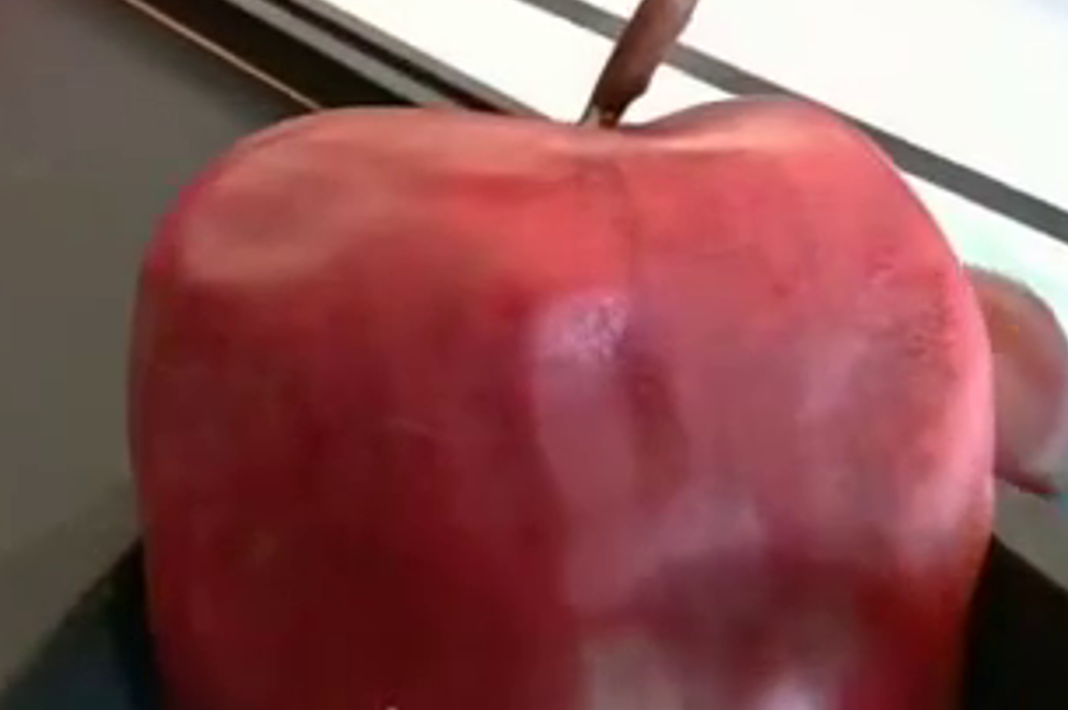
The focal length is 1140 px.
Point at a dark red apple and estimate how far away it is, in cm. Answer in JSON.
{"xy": [562, 505], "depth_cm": 7.0}
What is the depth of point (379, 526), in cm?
7.2
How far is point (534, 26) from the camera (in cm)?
191.0
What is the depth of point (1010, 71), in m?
1.821
